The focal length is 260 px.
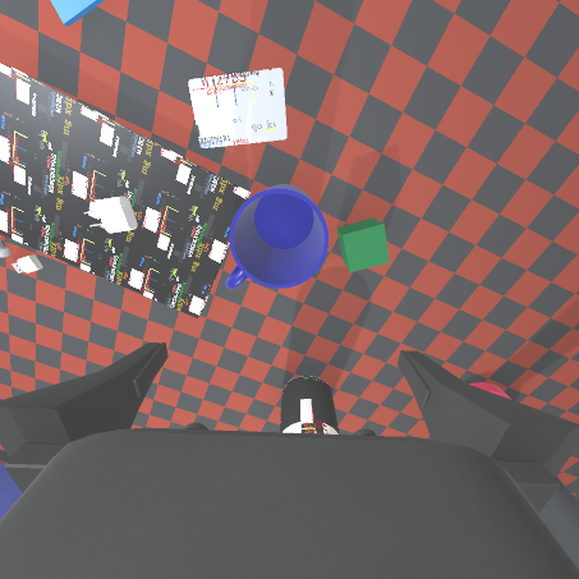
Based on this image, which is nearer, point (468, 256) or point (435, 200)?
point (435, 200)

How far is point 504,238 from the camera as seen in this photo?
0.30 metres

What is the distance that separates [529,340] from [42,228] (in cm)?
59.4

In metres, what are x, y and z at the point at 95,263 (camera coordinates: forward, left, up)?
(0.294, 0.223, 0.028)

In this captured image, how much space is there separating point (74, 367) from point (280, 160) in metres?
0.41

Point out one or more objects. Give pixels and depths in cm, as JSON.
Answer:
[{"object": "cube", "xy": [363, 244], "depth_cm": 26.0}, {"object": "card", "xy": [239, 108], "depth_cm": 25.2}, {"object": "book", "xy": [100, 162], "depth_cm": 25.5}, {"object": "plug", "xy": [115, 214], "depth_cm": 25.5}, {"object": "mug", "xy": [279, 234], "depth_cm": 29.2}, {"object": "can", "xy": [308, 407], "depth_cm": 31.4}]

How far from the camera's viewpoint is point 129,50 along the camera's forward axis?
23.7 cm

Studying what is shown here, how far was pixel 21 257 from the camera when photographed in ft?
1.01

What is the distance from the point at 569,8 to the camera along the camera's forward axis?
22.8cm

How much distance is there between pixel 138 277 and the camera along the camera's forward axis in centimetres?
30.0

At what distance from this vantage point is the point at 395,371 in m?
0.37

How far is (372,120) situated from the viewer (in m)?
0.26

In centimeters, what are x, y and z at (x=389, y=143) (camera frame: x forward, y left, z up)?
(26.3, -9.4, 13.8)

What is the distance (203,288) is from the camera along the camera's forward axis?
0.998ft

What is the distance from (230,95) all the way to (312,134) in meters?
0.08

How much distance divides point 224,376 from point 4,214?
31.1 centimetres
